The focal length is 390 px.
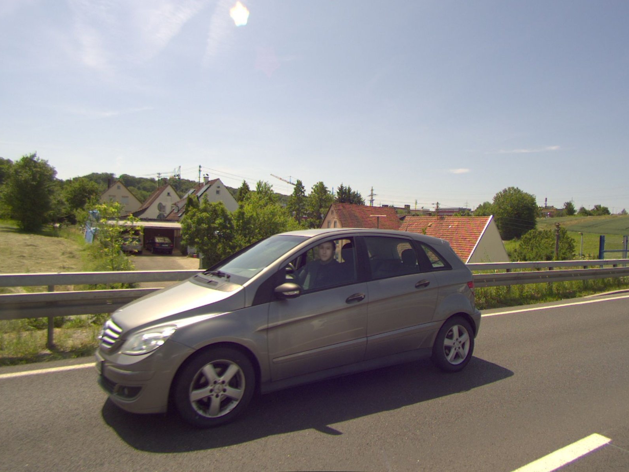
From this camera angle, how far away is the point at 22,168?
42.8 m

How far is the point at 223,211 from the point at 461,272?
788 inches

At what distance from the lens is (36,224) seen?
1709 inches

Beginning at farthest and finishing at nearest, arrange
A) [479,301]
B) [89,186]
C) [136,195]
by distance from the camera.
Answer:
[136,195]
[89,186]
[479,301]

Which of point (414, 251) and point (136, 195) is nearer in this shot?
point (414, 251)

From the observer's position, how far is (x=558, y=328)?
6.59 m

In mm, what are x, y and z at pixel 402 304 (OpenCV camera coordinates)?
(937, 696, 4058)

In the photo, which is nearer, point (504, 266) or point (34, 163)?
point (504, 266)

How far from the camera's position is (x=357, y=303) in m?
3.79

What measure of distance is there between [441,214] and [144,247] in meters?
38.1

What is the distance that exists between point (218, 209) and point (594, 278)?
61.2 feet

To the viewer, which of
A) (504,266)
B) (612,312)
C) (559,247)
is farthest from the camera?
(559,247)

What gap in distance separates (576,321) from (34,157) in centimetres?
5130

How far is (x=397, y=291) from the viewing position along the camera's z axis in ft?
13.3

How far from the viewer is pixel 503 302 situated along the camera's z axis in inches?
193

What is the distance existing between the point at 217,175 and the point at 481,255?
4523cm

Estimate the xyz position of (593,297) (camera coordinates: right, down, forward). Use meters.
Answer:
(7.45, 1.57, 10.10)

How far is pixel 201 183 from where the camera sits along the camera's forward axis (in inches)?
1976

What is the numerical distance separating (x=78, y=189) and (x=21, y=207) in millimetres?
22775

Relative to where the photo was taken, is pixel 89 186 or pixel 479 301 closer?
pixel 479 301

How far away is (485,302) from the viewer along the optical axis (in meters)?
4.64

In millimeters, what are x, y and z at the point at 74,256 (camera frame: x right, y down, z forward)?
(-15142, 1225, 24895)

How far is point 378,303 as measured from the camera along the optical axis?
3.91 m
